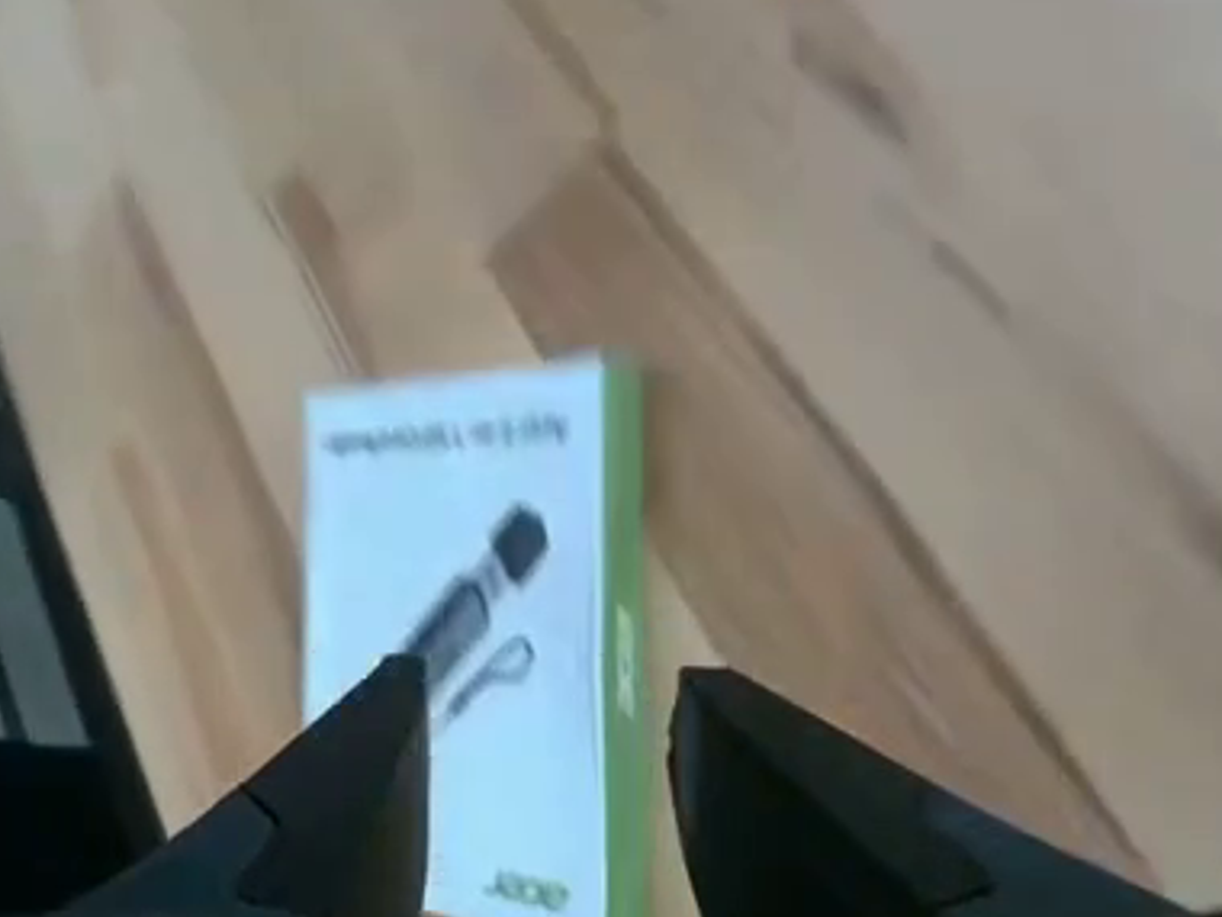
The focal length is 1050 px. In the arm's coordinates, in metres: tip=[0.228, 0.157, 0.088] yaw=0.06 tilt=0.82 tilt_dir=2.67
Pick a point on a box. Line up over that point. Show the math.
Box: pixel (477, 500)
Going straight down, the gripper lands at: (905, 628)
Error right in the picture: about -0.082 m
Error up in the picture: about 0.024 m
Picture right, in the arm's axes = (cos(yaw), sin(yaw)) = (cos(0.06), sin(0.06)) = (0.998, 0.060)
Picture up, in the arm's axes = (-sin(yaw), cos(yaw)) = (-0.060, 0.998)
Move = error right * picture right + error up * picture up = -0.082 * (0.998, 0.060) + 0.024 * (-0.060, 0.998) = (-0.083, 0.019) m
New position = tip + move = (0.228, 0.157) + (-0.083, 0.019) = (0.145, 0.176) m
Length of the move = sqrt((-0.083)^2 + 0.019^2) = 0.085 m
Already lined up (within 0.02 m)? 0.085 >= 0.02, so no
